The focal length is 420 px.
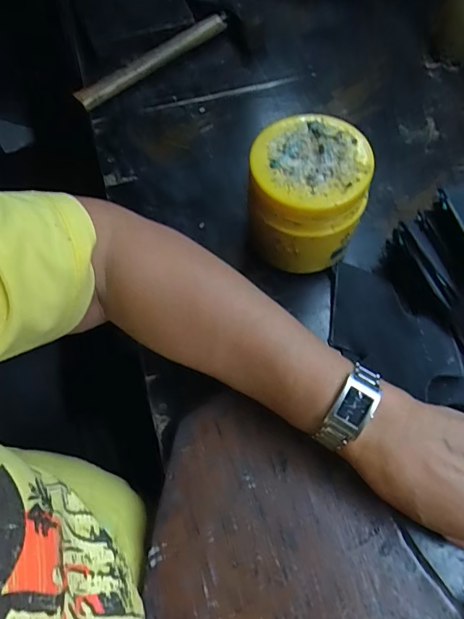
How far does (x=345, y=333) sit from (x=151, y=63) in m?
0.388

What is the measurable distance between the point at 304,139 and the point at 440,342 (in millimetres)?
186

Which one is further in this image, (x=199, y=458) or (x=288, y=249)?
(x=288, y=249)

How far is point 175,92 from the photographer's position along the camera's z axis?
1.598ft

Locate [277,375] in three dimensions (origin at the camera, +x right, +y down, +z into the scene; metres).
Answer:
(0.027, 0.040, 0.252)

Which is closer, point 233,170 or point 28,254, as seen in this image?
point 28,254

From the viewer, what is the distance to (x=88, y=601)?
22.9 centimetres

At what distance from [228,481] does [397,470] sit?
0.115 meters

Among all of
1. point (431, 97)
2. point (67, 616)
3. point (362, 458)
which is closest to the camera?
point (67, 616)

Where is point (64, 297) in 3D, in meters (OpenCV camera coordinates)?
(-0.093, -0.007, 0.235)

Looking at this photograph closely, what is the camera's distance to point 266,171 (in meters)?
0.312

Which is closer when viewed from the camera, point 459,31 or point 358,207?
point 358,207

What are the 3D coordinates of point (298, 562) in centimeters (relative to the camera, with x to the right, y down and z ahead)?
(4.3, 16.4, 27.4)

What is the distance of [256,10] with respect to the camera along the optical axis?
512mm

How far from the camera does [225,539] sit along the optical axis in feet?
0.920

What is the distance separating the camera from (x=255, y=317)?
254mm

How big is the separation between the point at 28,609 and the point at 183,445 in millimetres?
138

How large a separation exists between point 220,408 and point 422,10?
0.512 metres

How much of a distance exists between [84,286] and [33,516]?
0.398ft

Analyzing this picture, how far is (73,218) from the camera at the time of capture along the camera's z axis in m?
0.244

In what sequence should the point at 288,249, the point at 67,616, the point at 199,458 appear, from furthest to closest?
the point at 288,249, the point at 199,458, the point at 67,616

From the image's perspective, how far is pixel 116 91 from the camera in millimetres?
489

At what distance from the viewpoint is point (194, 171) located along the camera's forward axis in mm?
441
